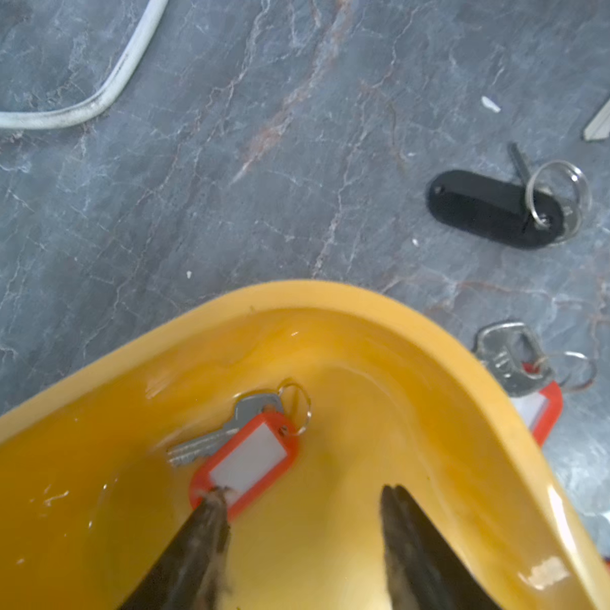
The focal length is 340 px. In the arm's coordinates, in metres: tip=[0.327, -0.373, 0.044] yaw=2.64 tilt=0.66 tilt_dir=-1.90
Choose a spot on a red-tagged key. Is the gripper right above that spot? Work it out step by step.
Red-tagged key: at (247, 459)
Where the gripper would land: (317, 468)
Error right in the image ~ -0.026 m
Error up in the image ~ 0.003 m
Image right, in the arm's axes = (cos(yaw), sin(yaw)) = (cos(2.64), sin(2.64)) = (-0.877, 0.481)
Image up, in the arm's axes = (-sin(yaw), cos(yaw)) = (-0.481, -0.877)
Move = error right * image right + error up * image up = -0.026 * (-0.877, 0.481) + 0.003 * (-0.481, -0.877) = (0.021, -0.015) m
Goal = tip + move = (0.327, -0.373) + (0.021, -0.015) = (0.348, -0.388) m
Distance to move = sqrt(0.021**2 + (-0.015)**2) = 0.026 m
Lined up (within 0.02 m)? 0.026 >= 0.02, so no
